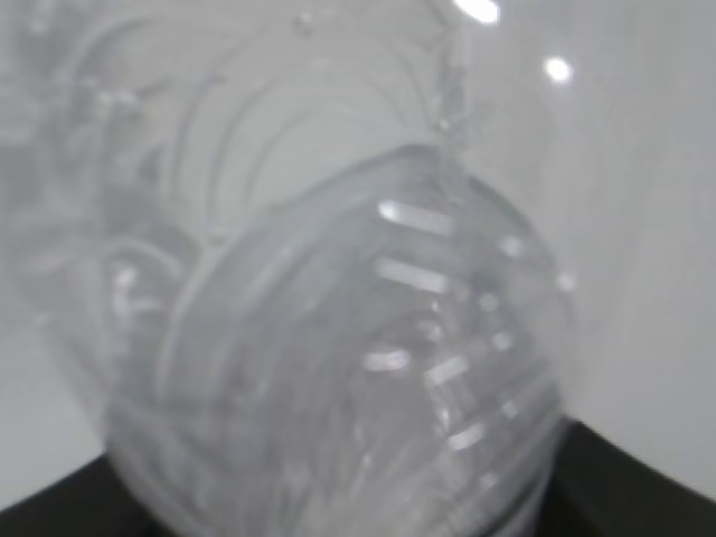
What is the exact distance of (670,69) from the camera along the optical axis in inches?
13.36

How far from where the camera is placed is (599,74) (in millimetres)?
342

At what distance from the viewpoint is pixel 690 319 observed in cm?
31.3

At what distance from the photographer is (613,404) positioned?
0.305 m

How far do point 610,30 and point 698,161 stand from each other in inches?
3.85

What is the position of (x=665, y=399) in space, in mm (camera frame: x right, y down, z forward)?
(169, 84, 307)

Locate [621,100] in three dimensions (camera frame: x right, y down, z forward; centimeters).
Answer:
(15.9, -9.1, 33.7)

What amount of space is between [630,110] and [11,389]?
0.369 m

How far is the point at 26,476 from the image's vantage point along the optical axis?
276mm

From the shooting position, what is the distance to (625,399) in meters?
0.306

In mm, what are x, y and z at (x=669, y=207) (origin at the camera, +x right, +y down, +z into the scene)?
(180, -24, 323)

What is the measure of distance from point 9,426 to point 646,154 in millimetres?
372

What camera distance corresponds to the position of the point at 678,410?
1.006 ft

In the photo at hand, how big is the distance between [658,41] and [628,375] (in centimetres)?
20.5

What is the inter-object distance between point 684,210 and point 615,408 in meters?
0.121

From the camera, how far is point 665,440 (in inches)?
11.89

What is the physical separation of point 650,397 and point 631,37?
21.8 centimetres

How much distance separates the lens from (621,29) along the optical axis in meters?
0.347
